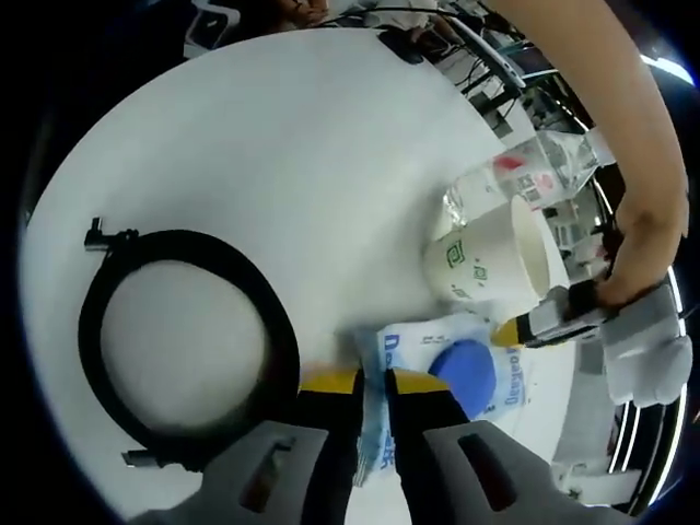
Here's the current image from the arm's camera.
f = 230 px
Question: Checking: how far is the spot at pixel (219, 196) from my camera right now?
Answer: 4.1 inches

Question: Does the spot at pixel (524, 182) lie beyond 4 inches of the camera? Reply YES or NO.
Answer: YES

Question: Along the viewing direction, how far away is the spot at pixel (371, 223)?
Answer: 6.3 inches

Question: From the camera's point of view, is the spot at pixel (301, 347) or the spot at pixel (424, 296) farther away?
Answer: The spot at pixel (424, 296)

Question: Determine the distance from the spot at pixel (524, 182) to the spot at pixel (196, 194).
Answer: 8.7 inches

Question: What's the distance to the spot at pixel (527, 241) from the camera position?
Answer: 5.6 inches

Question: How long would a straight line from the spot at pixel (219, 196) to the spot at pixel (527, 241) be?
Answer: 8.1 inches

